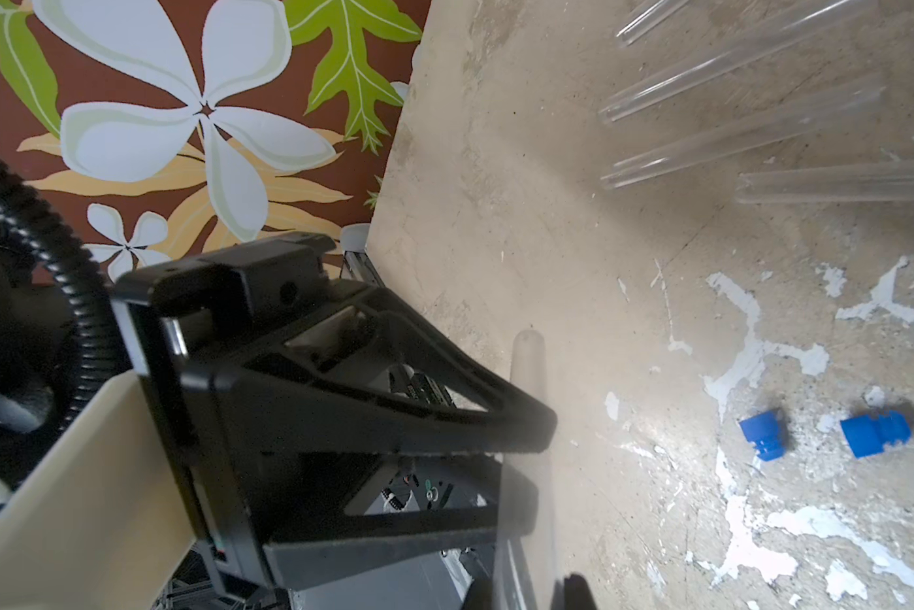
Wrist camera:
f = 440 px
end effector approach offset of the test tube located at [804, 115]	6.7 inches
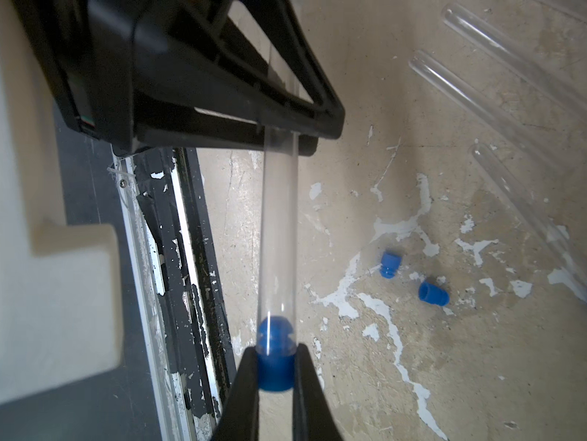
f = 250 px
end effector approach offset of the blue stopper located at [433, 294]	4.1 inches
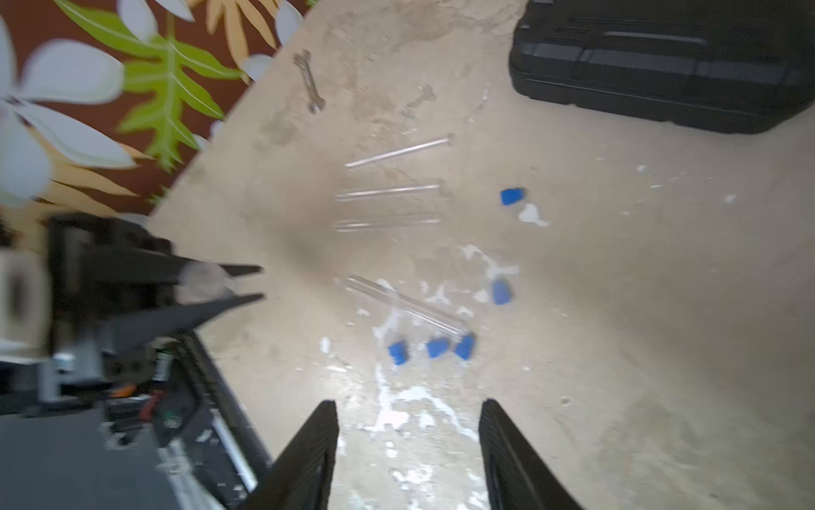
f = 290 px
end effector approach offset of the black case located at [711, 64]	8.3 inches
